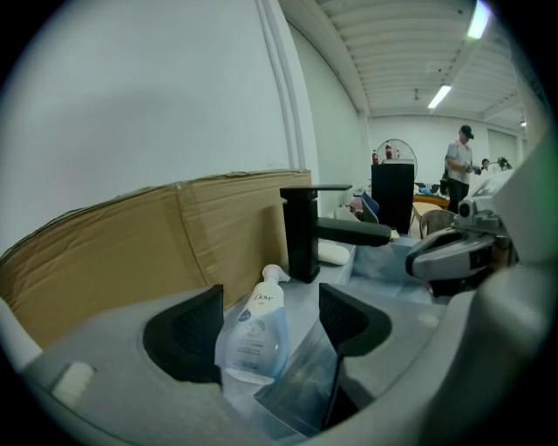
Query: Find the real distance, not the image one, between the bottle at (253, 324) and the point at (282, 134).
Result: 14.8 in
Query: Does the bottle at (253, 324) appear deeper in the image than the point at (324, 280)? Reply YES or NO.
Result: NO
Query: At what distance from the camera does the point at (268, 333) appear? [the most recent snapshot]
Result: 4.3 in
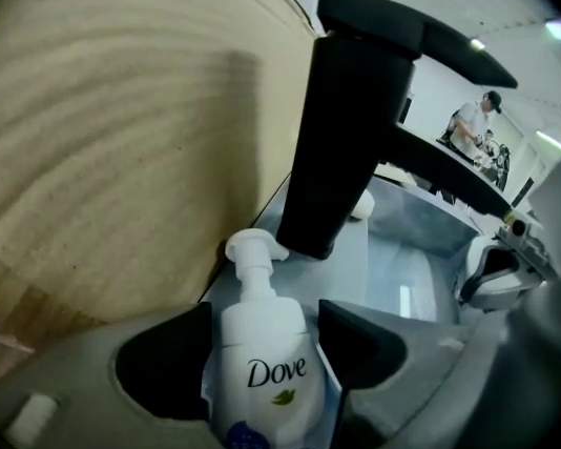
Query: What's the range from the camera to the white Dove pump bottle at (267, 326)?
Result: 2.6 in
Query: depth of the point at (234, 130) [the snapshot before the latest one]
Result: 7.9 in
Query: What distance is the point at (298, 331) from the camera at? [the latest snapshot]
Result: 2.8 in
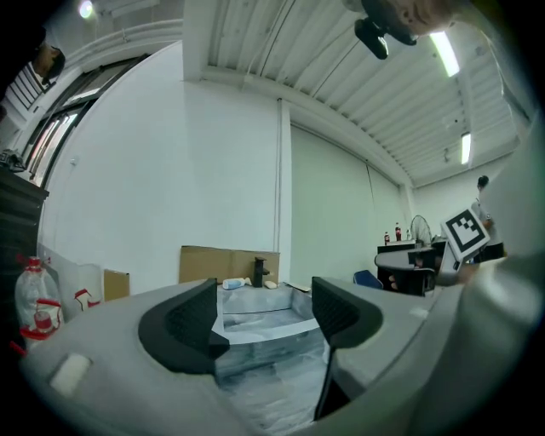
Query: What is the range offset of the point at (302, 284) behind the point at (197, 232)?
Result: 15.7 in
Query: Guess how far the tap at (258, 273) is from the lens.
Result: 27.1 in
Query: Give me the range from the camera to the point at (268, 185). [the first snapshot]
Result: 9.0 in
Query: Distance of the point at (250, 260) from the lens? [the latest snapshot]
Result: 30.1 in
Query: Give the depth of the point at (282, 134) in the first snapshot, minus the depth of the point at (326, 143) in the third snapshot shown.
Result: -55.0 in
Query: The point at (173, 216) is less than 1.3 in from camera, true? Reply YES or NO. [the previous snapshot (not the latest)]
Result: NO
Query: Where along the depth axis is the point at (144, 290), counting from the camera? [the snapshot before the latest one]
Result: 2.1 in
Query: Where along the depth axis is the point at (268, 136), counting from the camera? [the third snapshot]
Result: 42.5 in
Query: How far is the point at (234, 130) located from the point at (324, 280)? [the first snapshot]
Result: 12.5 in
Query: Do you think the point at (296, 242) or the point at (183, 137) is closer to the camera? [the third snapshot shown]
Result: the point at (183, 137)
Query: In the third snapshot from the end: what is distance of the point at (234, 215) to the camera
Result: 7.3 in
